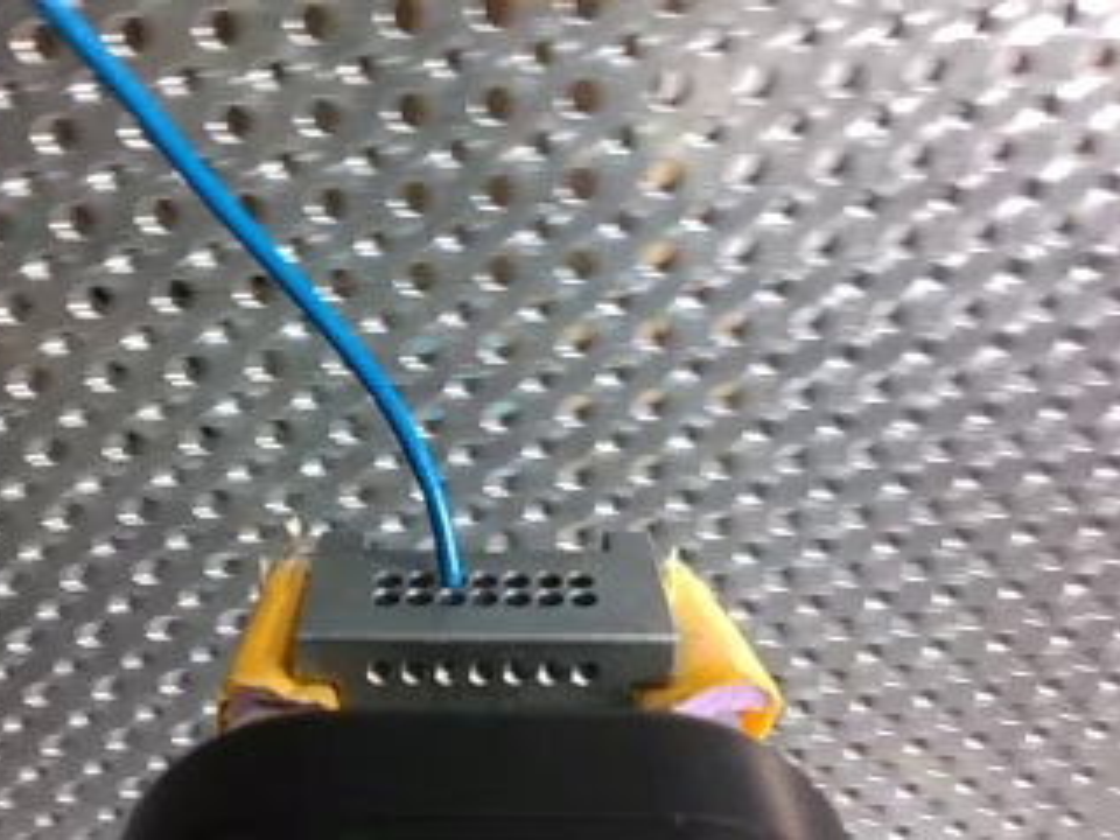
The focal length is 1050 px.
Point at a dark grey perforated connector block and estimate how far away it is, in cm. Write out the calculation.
Location: (484, 607)
Edges: (295, 621), (670, 621)
Apparent size = 670 - 295 = 375 px
Physical size ≈ 4.1 cm
Distance = focal length · physical size / apparent size = 1050 · 4.1 / 375 = 11.5 cm
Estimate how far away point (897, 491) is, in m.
0.298
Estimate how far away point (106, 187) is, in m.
0.250
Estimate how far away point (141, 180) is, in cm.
24.9
